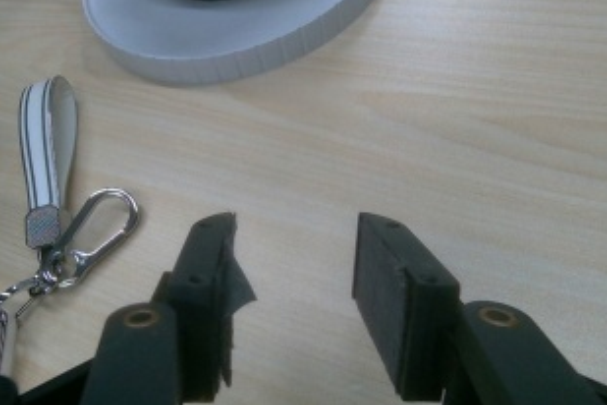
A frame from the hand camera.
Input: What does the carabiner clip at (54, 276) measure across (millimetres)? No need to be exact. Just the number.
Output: 18
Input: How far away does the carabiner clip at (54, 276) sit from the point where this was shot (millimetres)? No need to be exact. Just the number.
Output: 166
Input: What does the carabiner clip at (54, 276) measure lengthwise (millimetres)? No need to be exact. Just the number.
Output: 49
